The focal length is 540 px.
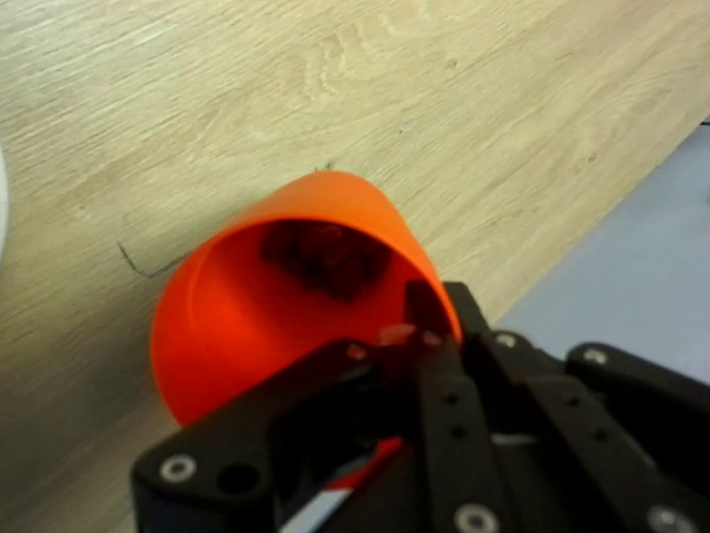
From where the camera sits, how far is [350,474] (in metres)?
0.119

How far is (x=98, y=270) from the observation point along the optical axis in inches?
10.61

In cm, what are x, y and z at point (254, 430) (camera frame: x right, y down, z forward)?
(-1.8, 2.9, 9.4)

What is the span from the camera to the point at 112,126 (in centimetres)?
25.3

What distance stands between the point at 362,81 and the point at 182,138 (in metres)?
0.127

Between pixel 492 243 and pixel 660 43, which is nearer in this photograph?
pixel 492 243

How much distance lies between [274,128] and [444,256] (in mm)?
203

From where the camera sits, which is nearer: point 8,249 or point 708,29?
point 8,249

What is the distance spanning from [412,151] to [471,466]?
1.110 feet

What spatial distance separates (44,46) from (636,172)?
62.7 centimetres

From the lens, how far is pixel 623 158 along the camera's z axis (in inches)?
24.44

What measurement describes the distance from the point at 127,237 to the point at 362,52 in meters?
0.183

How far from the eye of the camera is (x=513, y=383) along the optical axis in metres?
0.111

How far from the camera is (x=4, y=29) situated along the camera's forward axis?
21.5cm

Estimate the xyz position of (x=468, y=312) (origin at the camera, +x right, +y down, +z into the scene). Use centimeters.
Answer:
(3.0, 1.2, 14.6)

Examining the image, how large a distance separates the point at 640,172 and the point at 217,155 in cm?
55.1

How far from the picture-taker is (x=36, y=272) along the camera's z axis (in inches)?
9.83

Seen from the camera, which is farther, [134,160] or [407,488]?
[134,160]

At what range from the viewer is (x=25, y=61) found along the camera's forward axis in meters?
0.223

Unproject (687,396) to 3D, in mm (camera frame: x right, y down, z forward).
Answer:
(64, 25, 109)

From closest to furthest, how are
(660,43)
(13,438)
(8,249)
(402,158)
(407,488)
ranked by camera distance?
(407,488), (8,249), (13,438), (402,158), (660,43)

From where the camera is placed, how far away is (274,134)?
0.315 m

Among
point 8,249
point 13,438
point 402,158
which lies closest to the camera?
point 8,249
